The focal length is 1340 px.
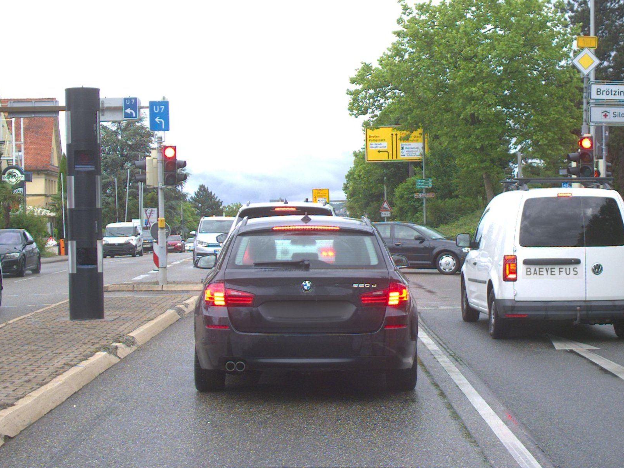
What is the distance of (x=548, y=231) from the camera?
15.3m

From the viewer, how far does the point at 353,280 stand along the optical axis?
33.7 ft

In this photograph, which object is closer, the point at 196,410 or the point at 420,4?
the point at 196,410

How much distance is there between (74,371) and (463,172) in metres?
59.0

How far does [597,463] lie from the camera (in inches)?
325

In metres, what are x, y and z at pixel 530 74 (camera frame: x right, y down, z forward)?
(9.49, -6.86, 57.81)

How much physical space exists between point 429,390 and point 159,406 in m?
2.34

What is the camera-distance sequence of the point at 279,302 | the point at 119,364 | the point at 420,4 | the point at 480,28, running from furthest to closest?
the point at 420,4 → the point at 480,28 → the point at 119,364 → the point at 279,302

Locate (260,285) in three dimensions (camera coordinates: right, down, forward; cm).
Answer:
(-40, 39, 1027)

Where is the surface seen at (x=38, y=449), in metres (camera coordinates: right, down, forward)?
(-1.79, 1.40, 8.77)

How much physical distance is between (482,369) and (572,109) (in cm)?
4779

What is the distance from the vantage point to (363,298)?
10.3 m

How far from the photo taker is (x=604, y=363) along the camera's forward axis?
1359 centimetres

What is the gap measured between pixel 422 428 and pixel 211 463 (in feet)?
7.06

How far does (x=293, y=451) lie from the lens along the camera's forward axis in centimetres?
860

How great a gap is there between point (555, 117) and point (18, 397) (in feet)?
167

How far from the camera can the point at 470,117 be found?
61.0 metres

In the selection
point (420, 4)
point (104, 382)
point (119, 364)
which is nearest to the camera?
point (104, 382)

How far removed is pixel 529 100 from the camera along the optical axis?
2300 inches

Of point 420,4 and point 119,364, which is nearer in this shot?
point 119,364

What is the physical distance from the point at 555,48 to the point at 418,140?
18.0 metres

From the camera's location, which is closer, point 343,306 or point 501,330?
point 343,306

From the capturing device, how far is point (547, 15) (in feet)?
189
